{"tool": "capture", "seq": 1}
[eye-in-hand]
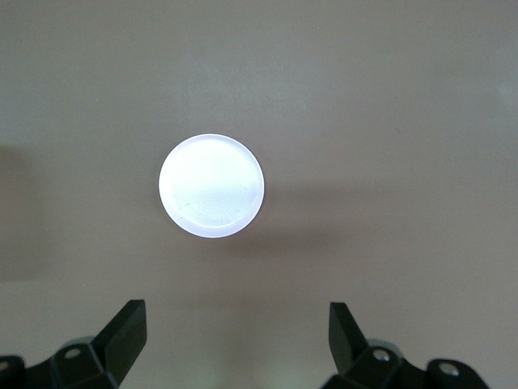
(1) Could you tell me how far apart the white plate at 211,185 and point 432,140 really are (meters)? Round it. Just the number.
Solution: 0.40
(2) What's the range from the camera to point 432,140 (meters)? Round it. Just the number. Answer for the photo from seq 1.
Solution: 0.55
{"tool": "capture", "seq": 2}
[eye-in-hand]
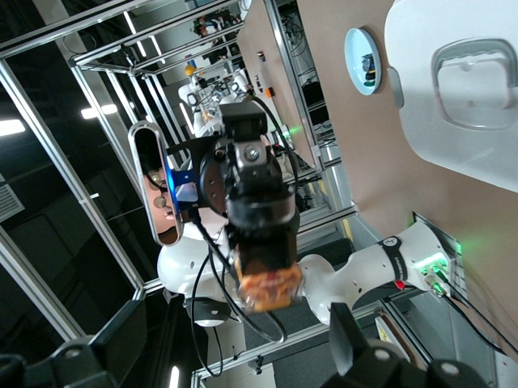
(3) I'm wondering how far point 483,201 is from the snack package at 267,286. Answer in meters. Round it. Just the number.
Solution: 0.63
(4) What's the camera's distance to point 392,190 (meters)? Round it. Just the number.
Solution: 1.03
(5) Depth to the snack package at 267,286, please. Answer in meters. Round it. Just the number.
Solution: 0.16
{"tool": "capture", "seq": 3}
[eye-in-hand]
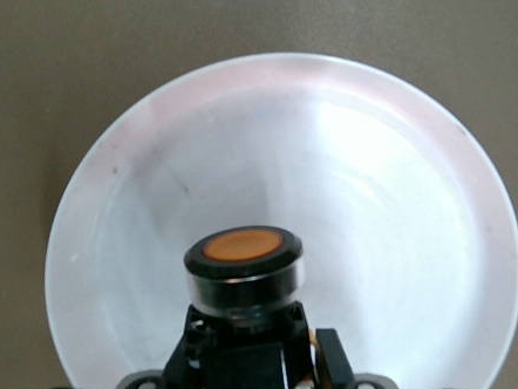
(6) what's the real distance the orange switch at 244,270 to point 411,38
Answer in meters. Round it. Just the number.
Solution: 0.11
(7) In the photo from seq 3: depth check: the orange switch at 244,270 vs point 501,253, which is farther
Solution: point 501,253
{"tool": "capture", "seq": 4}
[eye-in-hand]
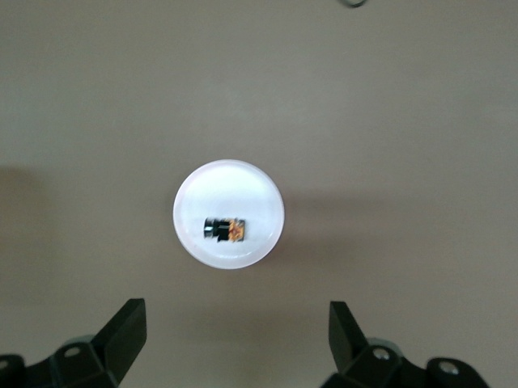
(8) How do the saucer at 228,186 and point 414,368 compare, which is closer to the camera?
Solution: point 414,368
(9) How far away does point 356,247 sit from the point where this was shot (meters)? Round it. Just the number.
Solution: 0.53
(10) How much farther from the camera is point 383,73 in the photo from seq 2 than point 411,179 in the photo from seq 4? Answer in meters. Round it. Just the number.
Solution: 0.29
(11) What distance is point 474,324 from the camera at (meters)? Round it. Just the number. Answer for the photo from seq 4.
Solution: 0.54
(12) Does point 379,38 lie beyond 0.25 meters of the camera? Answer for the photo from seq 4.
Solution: yep
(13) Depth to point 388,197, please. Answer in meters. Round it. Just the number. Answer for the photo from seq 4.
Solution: 0.52
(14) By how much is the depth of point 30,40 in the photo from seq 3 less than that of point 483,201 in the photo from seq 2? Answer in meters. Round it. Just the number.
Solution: 0.44
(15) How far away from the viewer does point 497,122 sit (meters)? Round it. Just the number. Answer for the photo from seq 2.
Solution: 0.32
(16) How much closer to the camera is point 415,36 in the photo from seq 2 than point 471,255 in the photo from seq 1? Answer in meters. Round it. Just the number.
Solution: 0.19
